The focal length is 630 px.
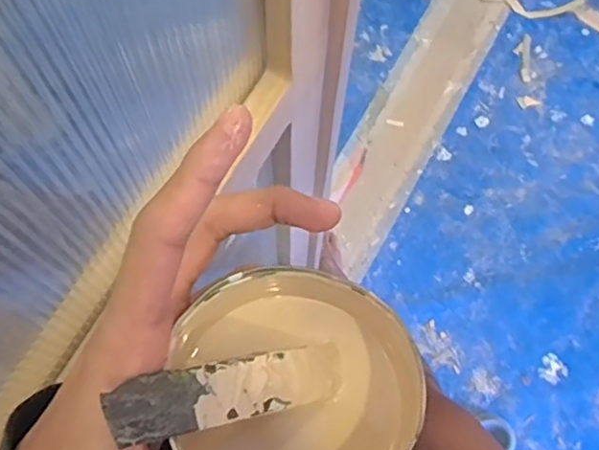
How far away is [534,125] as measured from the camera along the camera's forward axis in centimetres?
138.5

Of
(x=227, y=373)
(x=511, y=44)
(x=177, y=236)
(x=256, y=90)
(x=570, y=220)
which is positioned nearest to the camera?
(x=177, y=236)

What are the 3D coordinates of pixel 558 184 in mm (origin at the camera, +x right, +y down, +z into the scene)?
(545, -86, 1353)

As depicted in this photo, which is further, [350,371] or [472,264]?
[472,264]

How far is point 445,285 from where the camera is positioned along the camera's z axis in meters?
1.258

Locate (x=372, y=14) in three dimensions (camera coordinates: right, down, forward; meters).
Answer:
(0.168, -0.487, 1.470)

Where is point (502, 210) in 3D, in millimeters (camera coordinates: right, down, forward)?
(416, -30, 1312)

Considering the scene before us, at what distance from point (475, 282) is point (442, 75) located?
1.583 feet

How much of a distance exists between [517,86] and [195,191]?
4.463 ft

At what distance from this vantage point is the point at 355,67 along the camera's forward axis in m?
1.417

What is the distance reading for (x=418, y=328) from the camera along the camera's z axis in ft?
4.043

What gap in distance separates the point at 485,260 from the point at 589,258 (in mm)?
211

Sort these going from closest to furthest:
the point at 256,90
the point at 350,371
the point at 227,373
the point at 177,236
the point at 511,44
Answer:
the point at 177,236
the point at 227,373
the point at 350,371
the point at 256,90
the point at 511,44

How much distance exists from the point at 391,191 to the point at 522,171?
11.35 inches

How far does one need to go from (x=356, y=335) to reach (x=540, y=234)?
1.158 meters

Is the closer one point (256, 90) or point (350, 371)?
point (350, 371)

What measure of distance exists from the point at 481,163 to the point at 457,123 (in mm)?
105

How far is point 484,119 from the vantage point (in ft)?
4.556

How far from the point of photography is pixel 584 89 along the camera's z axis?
55.81 inches

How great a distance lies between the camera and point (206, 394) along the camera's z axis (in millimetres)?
205

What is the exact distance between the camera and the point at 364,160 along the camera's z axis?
4.412 ft

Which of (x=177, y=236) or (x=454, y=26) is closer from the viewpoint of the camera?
(x=177, y=236)

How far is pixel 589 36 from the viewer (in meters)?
1.471
